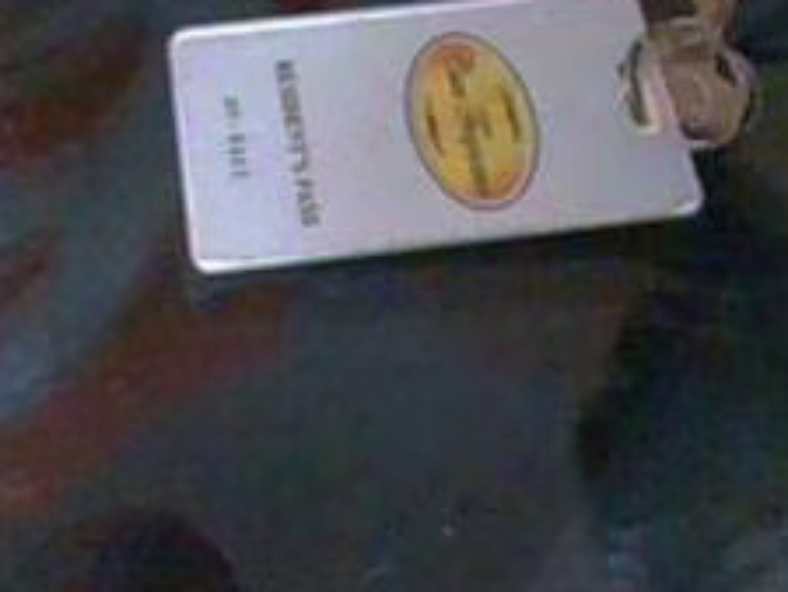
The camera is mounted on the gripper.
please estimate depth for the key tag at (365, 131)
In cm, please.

24.8 cm, roughly.

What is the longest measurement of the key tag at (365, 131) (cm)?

That's around 10.0 cm.

